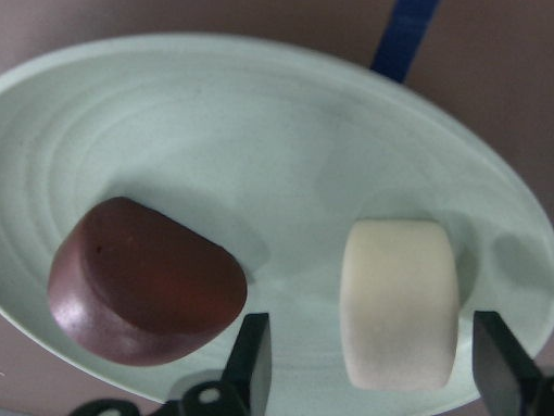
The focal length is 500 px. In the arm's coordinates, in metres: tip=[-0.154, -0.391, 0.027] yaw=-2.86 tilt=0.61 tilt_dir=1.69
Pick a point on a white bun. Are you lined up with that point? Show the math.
White bun: at (399, 302)
Going straight down, the gripper lands at: (369, 337)
Offset right in the picture ≈ 0.008 m
Offset up in the picture ≈ 0.021 m
Picture right, in the arm's axes = (cos(yaw), sin(yaw)) = (cos(-2.86), sin(-2.86)) = (-0.961, -0.278)
Picture up, in the arm's axes = (-sin(yaw), cos(yaw)) = (0.278, -0.961)
Move = offset right × picture right + offset up × picture up = 0.008 × (-0.961, -0.278) + 0.021 × (0.278, -0.961) = (-0.002, -0.022) m
New position = tip + move = (-0.154, -0.391) + (-0.002, -0.022) = (-0.156, -0.413) m
Length of the move = √((-0.002)² + (-0.022)²) = 0.022 m
Lined up (within 0.02 m)? 0.022 ≥ 0.02, so no
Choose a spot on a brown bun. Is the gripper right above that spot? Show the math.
Brown bun: at (143, 282)
Going straight down, the gripper lands at: (369, 337)
Offset right in the picture ≈ -0.071 m
Offset up in the picture ≈ 0.017 m
Picture right, in the arm's axes = (cos(yaw), sin(yaw)) = (cos(-2.86), sin(-2.86)) = (-0.961, -0.278)
Picture up, in the arm's axes = (-sin(yaw), cos(yaw)) = (0.278, -0.961)
Move = offset right × picture right + offset up × picture up = -0.071 × (-0.961, -0.278) + 0.017 × (0.278, -0.961) = (0.073, 0.003) m
New position = tip + move = (-0.154, -0.391) + (0.073, 0.003) = (-0.081, -0.388) m
Length of the move = √(0.073² + 0.003²) = 0.073 m
Lined up (within 0.02 m)? 0.073 ≥ 0.02, so no
